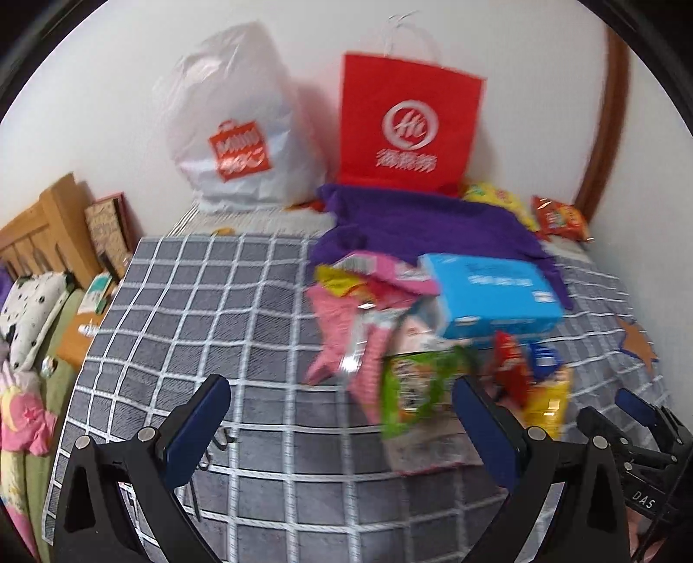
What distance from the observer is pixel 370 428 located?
7.34 inches

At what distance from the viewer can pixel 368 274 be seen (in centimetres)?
21.5

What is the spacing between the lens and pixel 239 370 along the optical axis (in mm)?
212

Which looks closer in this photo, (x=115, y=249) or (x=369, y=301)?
(x=369, y=301)

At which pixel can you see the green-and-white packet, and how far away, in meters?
[416,390], 0.169 meters

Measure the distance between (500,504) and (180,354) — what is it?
12.10 inches

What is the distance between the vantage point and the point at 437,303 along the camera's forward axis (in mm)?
219

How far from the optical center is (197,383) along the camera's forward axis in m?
0.199

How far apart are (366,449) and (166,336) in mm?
219

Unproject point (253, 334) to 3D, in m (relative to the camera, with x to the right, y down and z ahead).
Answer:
(-0.083, 0.031, 0.238)

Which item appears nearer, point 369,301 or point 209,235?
point 369,301

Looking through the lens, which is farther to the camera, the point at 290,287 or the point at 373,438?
the point at 290,287

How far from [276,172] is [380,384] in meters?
0.343

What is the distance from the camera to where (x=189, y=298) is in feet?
0.877

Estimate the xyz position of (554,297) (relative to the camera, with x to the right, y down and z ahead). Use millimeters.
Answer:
(231, -4, 224)

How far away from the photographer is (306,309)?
27.0 centimetres

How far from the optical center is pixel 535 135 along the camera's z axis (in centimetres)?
41.1

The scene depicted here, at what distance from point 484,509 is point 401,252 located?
304mm
